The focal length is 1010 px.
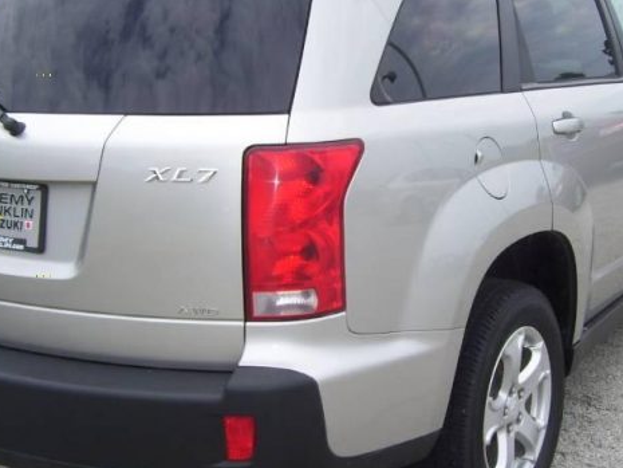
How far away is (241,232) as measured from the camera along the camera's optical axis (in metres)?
2.42

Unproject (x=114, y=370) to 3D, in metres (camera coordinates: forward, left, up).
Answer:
(2.55, 0.50, -0.34)

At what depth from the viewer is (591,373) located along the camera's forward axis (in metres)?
4.48

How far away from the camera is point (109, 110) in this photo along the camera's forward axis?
2561 mm

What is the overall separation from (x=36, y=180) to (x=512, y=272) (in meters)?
1.57

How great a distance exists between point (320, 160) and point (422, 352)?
0.60 metres

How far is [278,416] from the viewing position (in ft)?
7.91

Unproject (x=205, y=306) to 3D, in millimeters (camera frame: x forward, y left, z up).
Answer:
(2457, 258, -176)

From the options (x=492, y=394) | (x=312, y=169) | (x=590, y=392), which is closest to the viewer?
(x=312, y=169)

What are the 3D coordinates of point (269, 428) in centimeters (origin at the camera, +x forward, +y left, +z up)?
(242, 10, -46)

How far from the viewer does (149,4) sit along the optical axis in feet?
8.57

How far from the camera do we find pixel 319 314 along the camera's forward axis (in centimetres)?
247

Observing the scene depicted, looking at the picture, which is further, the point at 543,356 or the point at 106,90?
the point at 543,356

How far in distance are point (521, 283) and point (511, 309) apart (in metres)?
0.18

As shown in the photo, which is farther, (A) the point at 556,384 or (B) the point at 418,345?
(A) the point at 556,384

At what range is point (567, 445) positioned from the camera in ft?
12.4

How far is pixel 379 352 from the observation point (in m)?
2.56

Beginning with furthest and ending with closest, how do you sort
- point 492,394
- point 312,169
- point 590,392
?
1. point 590,392
2. point 492,394
3. point 312,169

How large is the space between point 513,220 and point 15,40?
152 cm

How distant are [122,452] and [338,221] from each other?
78 cm

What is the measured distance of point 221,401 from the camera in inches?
94.7

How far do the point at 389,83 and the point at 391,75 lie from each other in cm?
3
